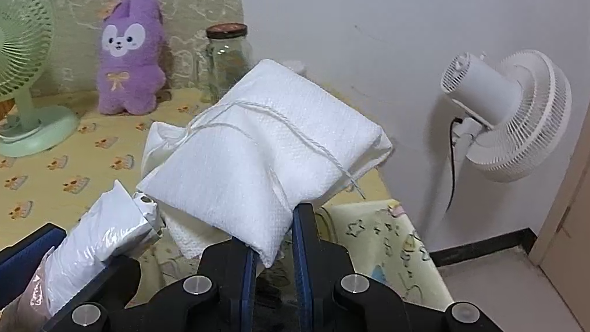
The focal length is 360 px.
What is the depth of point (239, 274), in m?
0.084
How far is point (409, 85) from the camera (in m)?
0.772
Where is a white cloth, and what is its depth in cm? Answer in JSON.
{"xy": [280, 142], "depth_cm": 12.5}
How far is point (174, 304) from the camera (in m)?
0.070
